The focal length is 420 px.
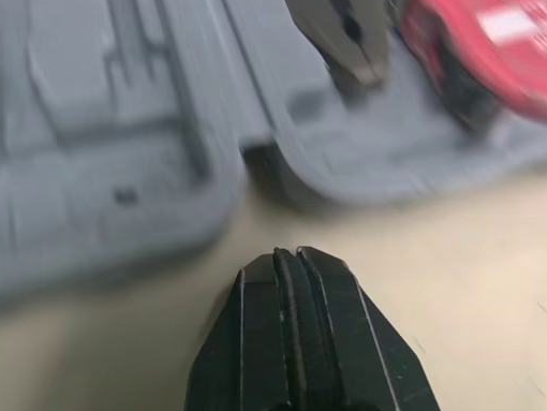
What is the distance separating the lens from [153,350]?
0.084 m

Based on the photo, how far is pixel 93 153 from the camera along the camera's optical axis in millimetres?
98

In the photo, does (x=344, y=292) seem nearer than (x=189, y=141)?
Yes

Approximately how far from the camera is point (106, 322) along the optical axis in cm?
8.6

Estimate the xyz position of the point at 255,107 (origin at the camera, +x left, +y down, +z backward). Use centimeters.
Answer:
(0.4, -2.2, -9.8)

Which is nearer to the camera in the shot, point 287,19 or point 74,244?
point 74,244

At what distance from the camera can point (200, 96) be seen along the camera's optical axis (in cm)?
9.5

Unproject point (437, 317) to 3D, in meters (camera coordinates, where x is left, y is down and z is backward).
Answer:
(-0.036, 0.025, -0.093)

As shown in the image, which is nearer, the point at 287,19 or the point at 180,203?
the point at 180,203

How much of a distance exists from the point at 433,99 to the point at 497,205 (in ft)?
0.108

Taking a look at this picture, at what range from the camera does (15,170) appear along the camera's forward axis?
0.316 ft

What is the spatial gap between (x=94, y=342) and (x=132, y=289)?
0.043ft

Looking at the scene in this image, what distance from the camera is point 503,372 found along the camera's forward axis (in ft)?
0.292

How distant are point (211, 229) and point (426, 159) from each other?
56mm

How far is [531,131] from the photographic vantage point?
103 millimetres

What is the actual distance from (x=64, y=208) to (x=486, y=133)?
0.102 m

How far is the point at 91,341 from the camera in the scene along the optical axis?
0.277 feet

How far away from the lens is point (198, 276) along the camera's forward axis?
9.2 cm

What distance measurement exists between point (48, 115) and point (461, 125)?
0.344ft

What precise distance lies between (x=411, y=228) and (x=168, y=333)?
61mm

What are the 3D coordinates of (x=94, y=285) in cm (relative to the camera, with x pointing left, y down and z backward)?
(3.9, 1.7, -8.9)
